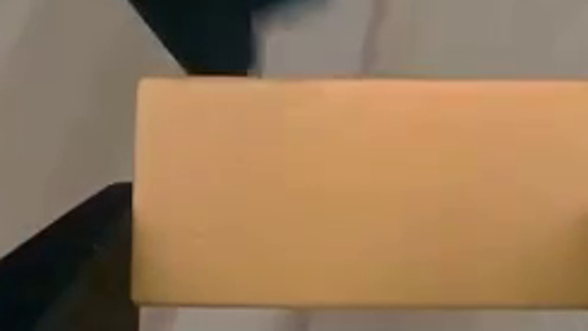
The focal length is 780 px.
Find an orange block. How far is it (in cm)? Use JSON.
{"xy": [342, 190], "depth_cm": 9.6}
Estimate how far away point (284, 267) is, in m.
0.094
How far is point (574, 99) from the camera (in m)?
0.099
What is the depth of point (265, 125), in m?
0.098
